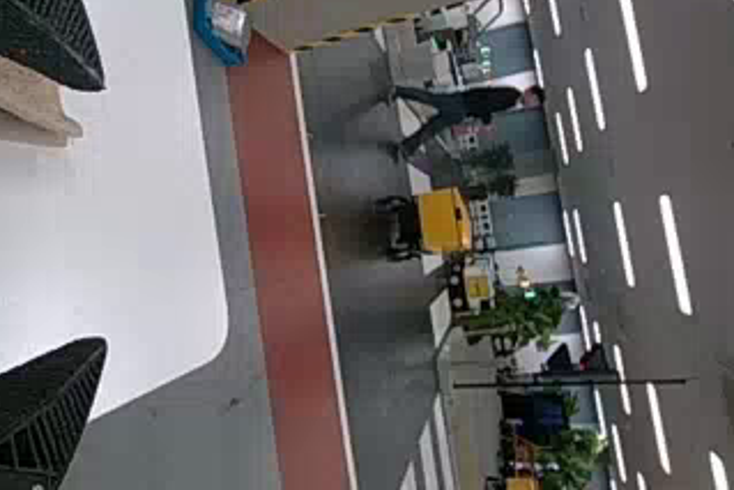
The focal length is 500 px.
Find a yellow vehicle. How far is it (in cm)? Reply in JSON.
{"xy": [431, 217], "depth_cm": 454.6}
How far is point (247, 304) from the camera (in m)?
2.121
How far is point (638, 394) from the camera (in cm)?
774.7
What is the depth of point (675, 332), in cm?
559.1
